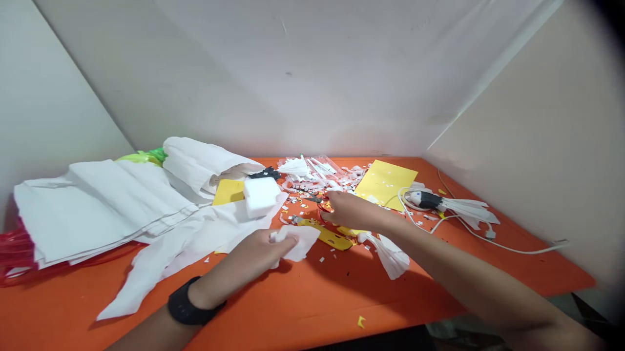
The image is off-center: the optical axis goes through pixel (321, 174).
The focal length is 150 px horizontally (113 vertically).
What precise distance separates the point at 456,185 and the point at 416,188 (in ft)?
0.589

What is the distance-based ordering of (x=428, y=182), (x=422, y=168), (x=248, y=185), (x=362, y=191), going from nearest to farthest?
(x=248, y=185), (x=362, y=191), (x=428, y=182), (x=422, y=168)

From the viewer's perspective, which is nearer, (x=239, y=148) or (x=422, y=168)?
(x=239, y=148)

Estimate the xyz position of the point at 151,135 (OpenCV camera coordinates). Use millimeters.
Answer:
(-511, -155, 461)

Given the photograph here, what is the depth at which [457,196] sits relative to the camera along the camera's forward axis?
0.502 metres

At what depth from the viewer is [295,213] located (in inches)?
15.39

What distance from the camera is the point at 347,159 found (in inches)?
29.50

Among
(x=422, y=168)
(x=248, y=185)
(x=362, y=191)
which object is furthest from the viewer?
(x=422, y=168)

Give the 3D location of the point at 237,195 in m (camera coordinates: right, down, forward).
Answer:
(-0.214, 0.072, 0.394)

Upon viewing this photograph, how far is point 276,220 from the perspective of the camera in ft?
1.201

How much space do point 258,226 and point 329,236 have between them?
0.530 feet

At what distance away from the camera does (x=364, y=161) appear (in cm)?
72.2

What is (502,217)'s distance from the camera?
17.21 inches

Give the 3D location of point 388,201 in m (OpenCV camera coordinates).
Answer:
(0.197, 0.106, 0.447)

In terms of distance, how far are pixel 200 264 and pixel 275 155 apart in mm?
470

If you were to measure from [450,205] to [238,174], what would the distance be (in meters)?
0.596

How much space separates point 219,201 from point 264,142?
12.41 inches

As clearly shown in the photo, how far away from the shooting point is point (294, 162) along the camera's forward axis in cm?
52.2

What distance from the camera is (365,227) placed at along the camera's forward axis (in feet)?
0.771

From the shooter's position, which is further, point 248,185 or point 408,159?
point 408,159

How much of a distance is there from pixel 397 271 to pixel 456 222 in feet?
0.840

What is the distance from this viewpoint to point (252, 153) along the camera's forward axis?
59.4 centimetres

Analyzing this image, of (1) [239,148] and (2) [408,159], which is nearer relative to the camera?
(1) [239,148]
